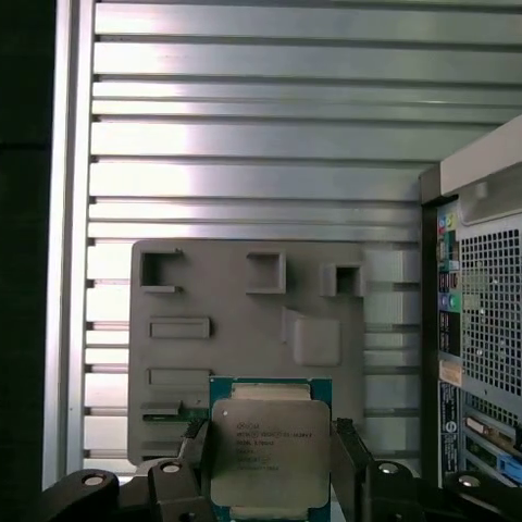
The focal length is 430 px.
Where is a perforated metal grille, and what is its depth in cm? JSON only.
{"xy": [496, 272], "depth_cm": 31.1}
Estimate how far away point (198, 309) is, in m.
0.400
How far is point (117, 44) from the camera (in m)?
0.417
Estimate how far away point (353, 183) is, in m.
0.415
